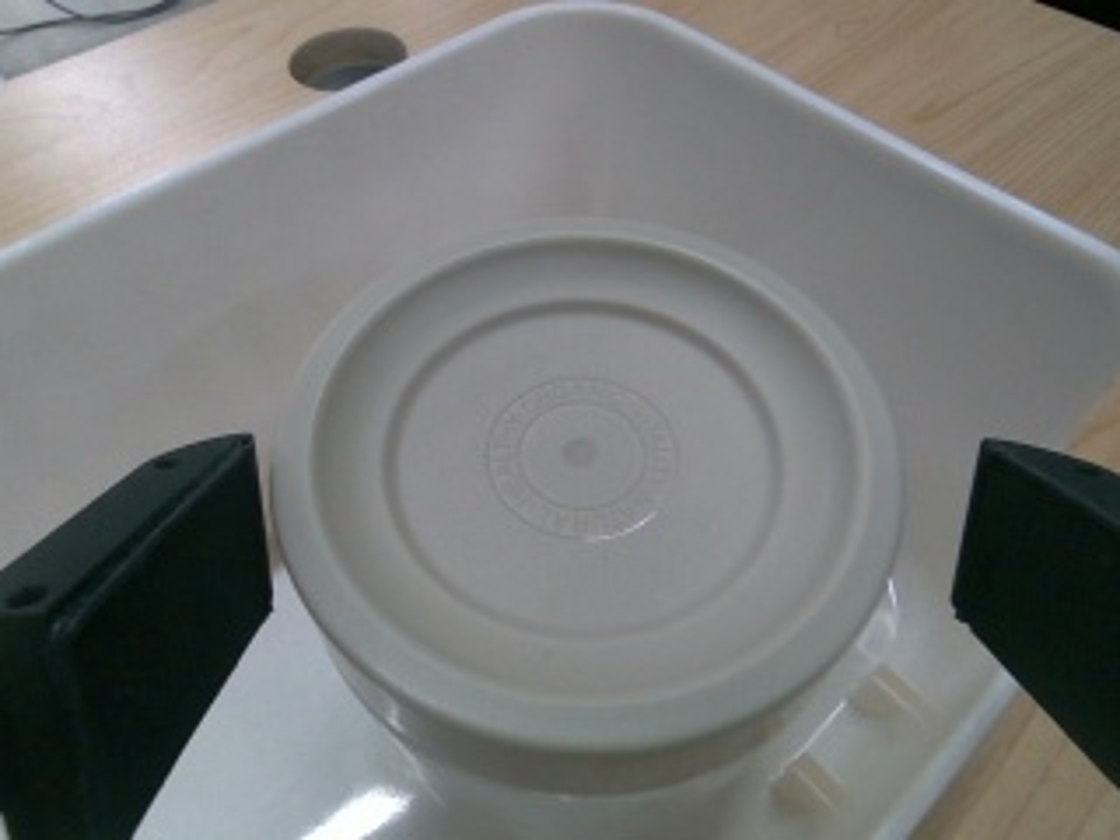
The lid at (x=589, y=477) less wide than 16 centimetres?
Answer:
yep
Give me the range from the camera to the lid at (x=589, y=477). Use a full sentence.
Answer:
The lid at (x=589, y=477) appears at a camera distance of 0.097 metres.
